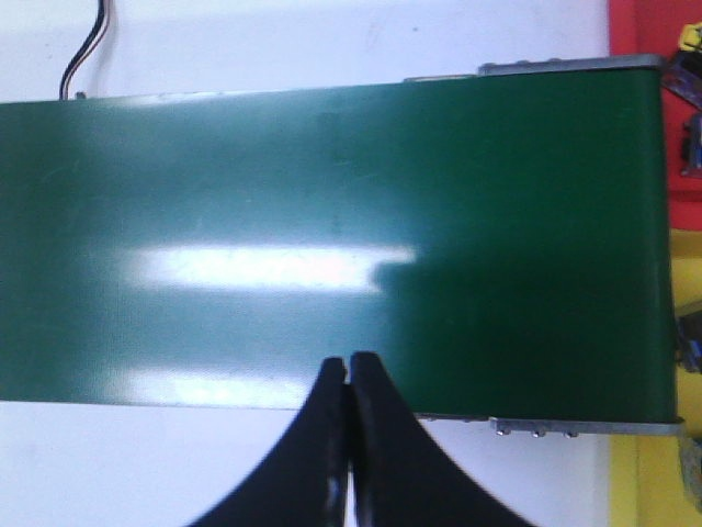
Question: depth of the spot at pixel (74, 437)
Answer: 12.8 in

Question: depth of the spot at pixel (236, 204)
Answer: 9.7 in

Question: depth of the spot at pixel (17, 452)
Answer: 12.9 in

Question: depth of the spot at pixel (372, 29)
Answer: 12.5 in

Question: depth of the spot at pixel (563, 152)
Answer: 9.1 in

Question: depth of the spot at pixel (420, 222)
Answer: 9.4 in

